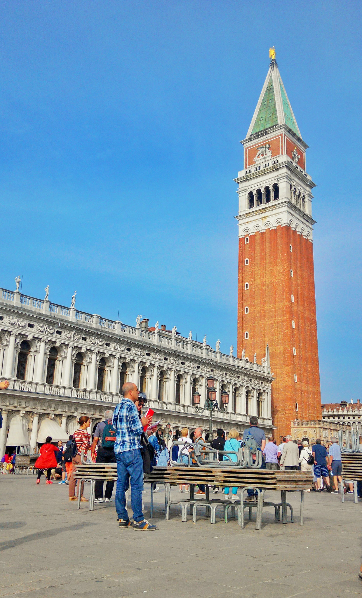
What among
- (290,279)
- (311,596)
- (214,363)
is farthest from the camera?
(290,279)

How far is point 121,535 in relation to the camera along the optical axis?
6.50 meters

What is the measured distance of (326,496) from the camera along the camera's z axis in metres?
15.5

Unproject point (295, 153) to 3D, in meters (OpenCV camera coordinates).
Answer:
(13.76, -17.52, 63.44)

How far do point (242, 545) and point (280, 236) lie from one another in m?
54.2

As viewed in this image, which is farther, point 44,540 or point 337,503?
point 337,503

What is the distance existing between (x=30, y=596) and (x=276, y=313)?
179 ft

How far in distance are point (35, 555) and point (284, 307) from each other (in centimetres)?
5303

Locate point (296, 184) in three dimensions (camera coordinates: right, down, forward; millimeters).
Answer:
(13582, -13548, 62156)

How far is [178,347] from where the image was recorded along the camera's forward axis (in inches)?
1684

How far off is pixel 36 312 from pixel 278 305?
3205 centimetres

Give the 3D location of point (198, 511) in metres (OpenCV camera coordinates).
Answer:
(0.32, 3.93, 9.74)

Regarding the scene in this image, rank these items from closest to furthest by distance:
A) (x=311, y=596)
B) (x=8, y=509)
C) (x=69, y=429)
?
1. (x=311, y=596)
2. (x=8, y=509)
3. (x=69, y=429)

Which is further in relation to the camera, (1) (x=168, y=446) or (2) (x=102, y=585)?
(1) (x=168, y=446)

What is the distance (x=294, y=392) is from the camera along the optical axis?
55094mm

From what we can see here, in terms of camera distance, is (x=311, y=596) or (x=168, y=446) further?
(x=168, y=446)

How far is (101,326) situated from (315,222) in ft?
125

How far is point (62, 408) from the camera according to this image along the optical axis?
32500mm

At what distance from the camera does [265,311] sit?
5831 cm

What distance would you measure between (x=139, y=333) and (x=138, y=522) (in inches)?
1275

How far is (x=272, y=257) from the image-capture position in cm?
5872

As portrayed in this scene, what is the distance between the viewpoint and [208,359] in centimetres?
4522

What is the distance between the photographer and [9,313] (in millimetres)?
30344
